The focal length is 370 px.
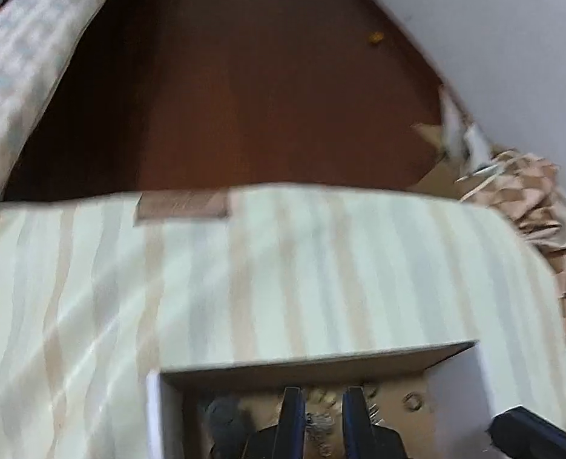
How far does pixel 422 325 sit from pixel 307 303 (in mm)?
90

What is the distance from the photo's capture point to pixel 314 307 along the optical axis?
259 millimetres

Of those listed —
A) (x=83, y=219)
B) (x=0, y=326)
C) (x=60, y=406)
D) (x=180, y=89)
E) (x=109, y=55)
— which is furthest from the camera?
(x=109, y=55)

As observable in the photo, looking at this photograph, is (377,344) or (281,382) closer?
(281,382)

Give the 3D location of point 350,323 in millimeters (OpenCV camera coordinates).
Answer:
(48, 66, 256)

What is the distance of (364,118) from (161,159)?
24.41 inches

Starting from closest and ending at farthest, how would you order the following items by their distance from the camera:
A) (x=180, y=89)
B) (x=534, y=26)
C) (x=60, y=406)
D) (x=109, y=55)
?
(x=60, y=406) < (x=534, y=26) < (x=180, y=89) < (x=109, y=55)

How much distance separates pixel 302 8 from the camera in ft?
5.093

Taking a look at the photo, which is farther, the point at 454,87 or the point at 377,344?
the point at 454,87

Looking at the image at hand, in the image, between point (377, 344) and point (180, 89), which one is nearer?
point (377, 344)

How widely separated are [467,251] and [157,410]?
277 mm

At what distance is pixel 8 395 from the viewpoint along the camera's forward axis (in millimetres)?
187

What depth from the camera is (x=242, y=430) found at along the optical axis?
16.0cm

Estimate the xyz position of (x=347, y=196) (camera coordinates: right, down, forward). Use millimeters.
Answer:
(55, -29, 317)

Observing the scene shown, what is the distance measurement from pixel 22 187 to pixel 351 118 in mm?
977

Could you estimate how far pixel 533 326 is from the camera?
0.268 m

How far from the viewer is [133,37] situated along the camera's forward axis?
1276 millimetres

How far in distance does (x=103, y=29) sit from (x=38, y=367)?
1604mm

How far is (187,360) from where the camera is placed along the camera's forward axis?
0.221 m

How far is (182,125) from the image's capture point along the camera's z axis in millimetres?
1005

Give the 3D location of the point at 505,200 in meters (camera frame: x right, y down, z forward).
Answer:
(0.397, -0.069, 0.588)

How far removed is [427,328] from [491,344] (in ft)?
0.205

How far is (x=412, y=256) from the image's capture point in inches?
11.51
